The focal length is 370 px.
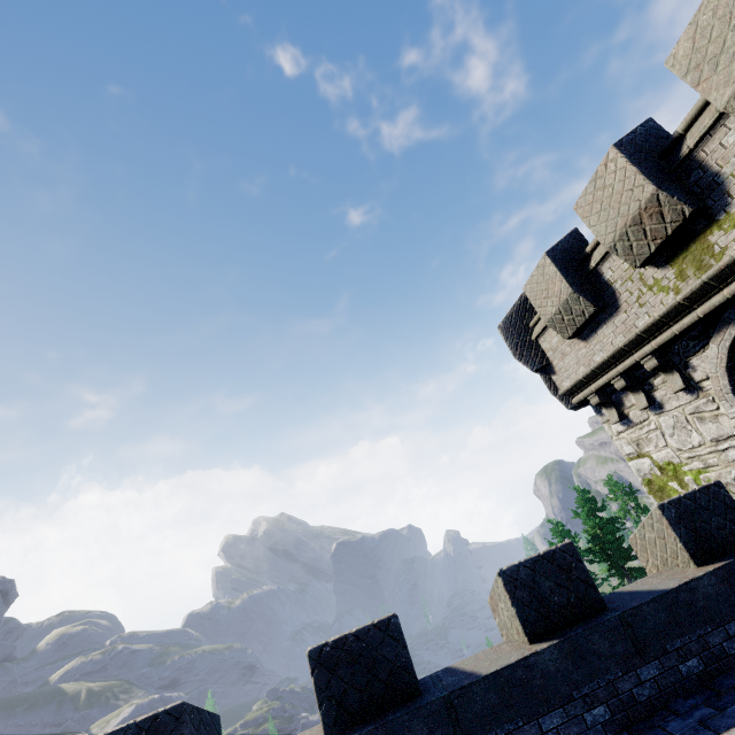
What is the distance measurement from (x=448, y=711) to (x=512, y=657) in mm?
1108

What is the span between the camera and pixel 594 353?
8.74 meters

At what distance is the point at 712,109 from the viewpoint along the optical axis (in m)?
5.33

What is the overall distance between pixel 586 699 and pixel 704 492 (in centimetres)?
393

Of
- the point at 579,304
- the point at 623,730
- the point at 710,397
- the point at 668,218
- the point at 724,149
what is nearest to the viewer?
the point at 623,730

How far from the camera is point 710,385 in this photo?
6.89 m

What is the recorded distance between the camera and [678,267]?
6402 millimetres

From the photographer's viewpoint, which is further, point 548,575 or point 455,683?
point 548,575

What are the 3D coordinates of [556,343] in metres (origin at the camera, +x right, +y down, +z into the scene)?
(5.10, -0.64, 9.92)

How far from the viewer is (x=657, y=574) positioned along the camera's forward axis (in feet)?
20.0

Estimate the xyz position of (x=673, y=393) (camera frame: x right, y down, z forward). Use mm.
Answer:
(6201, 523, 7445)

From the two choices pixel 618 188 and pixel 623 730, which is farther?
pixel 618 188

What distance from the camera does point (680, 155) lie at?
5824 millimetres

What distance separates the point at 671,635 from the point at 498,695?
2576 millimetres

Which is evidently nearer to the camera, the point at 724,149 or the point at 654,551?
the point at 724,149

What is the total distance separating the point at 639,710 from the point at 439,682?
8.24 ft

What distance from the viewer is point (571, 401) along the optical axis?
10.1 m

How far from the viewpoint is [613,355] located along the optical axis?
8195mm

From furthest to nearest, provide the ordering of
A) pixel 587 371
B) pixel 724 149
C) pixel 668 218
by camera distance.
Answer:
pixel 587 371, pixel 668 218, pixel 724 149

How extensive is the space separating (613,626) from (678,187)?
6.70 meters

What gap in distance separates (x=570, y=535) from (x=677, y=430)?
38509mm

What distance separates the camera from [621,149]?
6.30 m

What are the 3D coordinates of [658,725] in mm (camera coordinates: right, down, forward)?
(3559, 4373, 4492)
